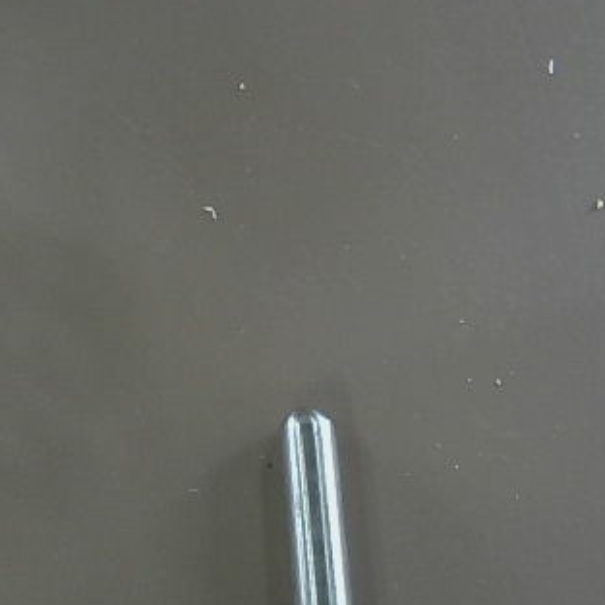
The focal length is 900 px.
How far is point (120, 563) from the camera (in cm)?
37.1
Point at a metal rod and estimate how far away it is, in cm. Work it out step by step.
Position in the image: (312, 462)
Opposite edges: (296, 599), (350, 594)
Size in the image = √((350 - 296)² + (599 - 594)²) = 54 px
True size ≈ 2.2 cm
Distance = focal length × true size / size in the image = 900 × 2.2 / 54 = 36.7 cm
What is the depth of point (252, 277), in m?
0.400
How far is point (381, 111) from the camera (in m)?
0.421
